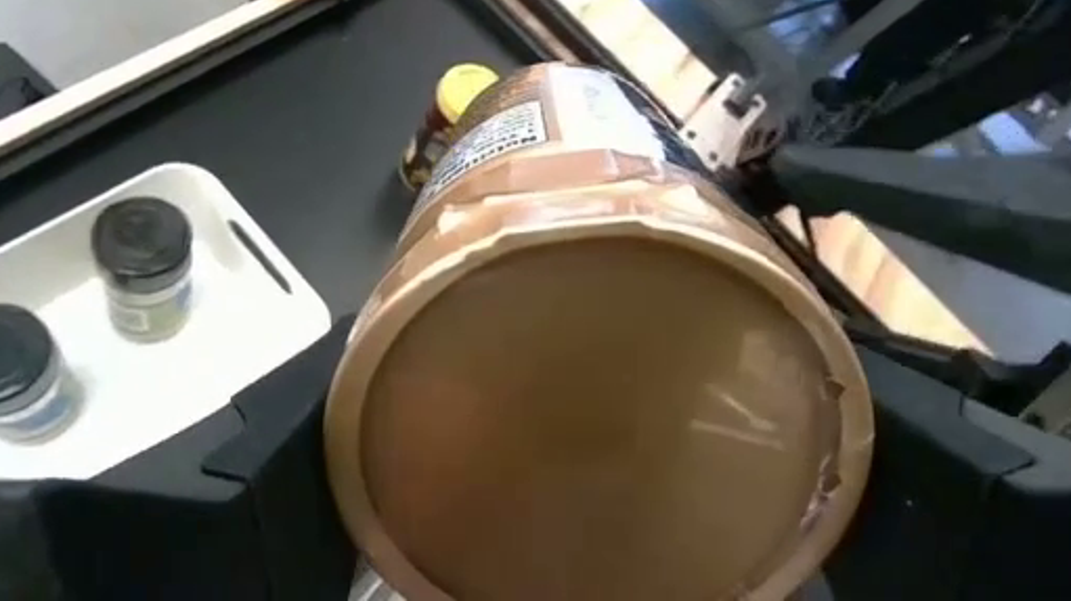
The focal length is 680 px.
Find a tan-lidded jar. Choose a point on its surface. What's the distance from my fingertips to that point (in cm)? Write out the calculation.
Where the fingertips would meet: at (568, 348), depth ≈ 11.0 cm
Tan-lidded jar: at (598, 405), depth ≈ 7.7 cm
Ahead = object depth - fingertip depth = 7.7 - 11.0 = -3.3 cm
Right of the fingertips ≈ 0.1 cm
Down from the fingertips ≈ 0.1 cm
Distance = √(ahead² + right² + down²) = √((-3.3)² + 0.1² + 0.1²) = 3.3 cm
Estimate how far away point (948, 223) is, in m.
0.126
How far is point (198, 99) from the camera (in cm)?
49.7
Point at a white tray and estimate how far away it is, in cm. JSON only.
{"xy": [156, 384], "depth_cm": 40.2}
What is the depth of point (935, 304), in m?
0.735
